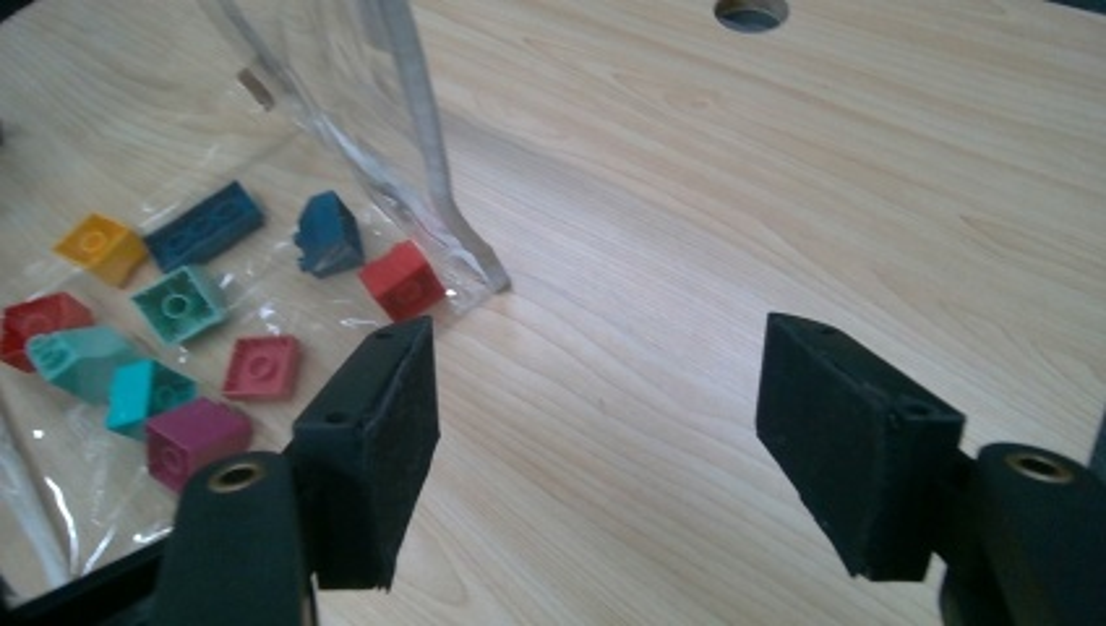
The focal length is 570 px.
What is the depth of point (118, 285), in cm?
32.8
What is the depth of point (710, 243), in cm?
30.1
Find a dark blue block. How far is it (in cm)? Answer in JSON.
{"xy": [225, 217], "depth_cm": 33.1}
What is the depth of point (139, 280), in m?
0.33
